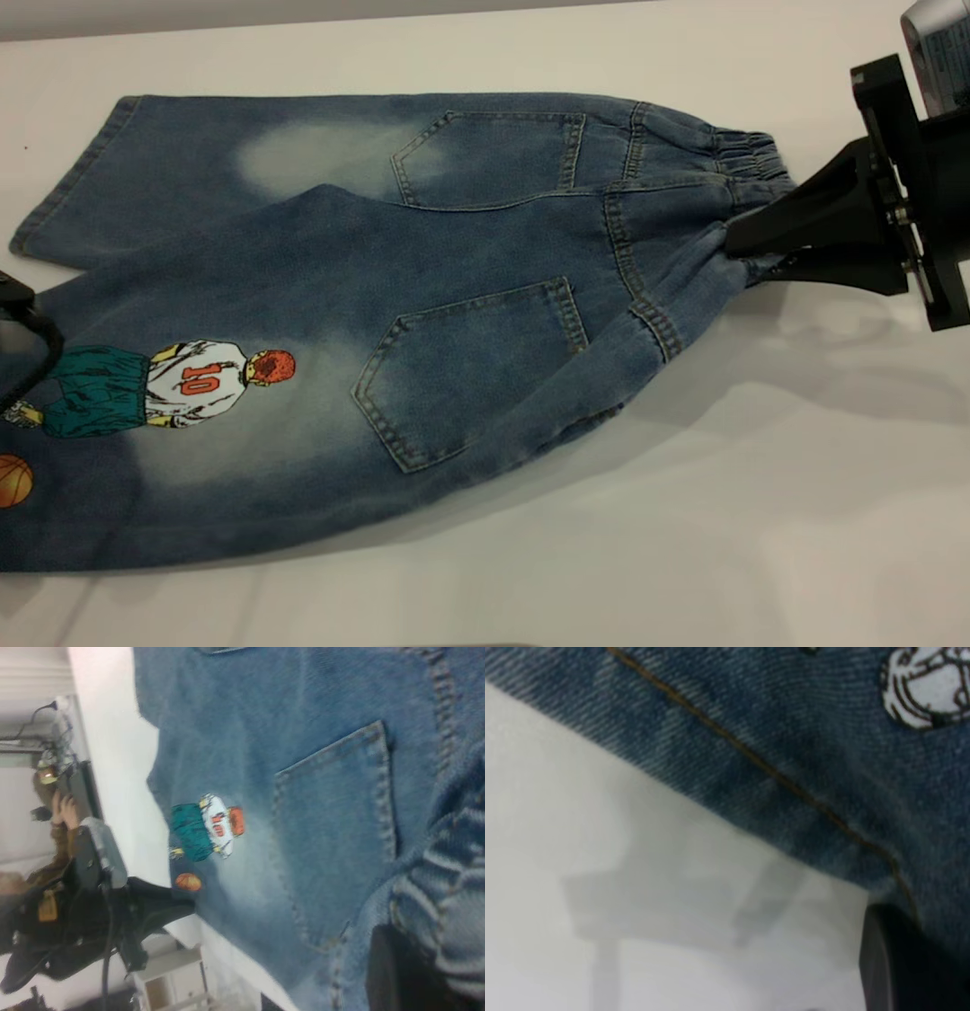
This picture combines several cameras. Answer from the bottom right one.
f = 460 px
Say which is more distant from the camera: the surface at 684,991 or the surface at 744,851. The surface at 684,991
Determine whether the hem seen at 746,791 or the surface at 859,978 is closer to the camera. The hem seen at 746,791
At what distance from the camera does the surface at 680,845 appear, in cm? 12.8 cm
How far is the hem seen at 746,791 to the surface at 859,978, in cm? 6.9 cm
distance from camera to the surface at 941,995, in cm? 8.6 cm
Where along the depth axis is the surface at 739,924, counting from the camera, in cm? 13.9 cm
